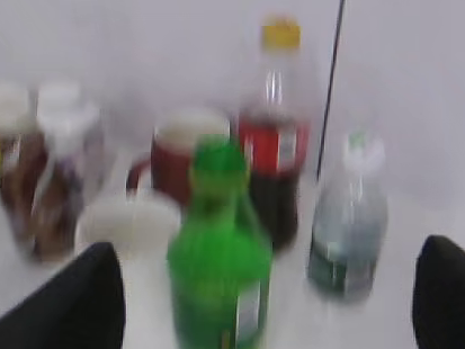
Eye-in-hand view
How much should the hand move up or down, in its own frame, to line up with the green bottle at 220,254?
The gripper should go 11.3 centimetres down.
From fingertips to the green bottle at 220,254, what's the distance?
About 21.7 centimetres straight-line.
